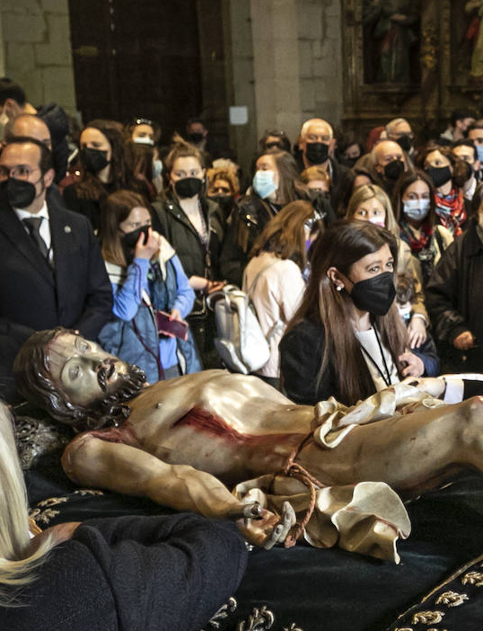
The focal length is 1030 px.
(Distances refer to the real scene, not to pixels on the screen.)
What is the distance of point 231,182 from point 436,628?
5.57 meters

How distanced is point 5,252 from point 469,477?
2344 millimetres

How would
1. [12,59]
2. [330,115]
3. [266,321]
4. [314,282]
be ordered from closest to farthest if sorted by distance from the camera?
[314,282], [266,321], [12,59], [330,115]

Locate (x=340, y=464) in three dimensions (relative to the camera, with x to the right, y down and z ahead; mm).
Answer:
(232, 345, 2424)

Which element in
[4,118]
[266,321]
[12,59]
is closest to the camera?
[266,321]

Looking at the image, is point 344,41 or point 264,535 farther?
point 344,41

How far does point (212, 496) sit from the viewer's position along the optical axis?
231cm

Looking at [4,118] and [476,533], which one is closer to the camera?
[476,533]

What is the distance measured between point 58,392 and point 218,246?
11.3 ft

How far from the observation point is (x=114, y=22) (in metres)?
14.1

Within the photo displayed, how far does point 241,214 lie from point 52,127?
1161 millimetres

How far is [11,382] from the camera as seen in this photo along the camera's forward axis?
315 centimetres

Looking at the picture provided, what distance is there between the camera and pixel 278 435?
8.37 ft

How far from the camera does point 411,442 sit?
2304 mm

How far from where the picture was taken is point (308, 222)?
15.9 ft

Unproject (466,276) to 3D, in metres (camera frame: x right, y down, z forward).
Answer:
(1.11, -0.19, 5.06)

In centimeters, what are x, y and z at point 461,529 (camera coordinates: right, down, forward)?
(49, 48, 233)

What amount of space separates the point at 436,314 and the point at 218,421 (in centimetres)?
272

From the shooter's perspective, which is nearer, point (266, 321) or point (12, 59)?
point (266, 321)

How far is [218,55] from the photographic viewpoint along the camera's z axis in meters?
14.4

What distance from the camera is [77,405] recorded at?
2.74 metres

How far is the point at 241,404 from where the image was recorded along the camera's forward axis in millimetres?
2648

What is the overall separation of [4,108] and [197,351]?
2.21m
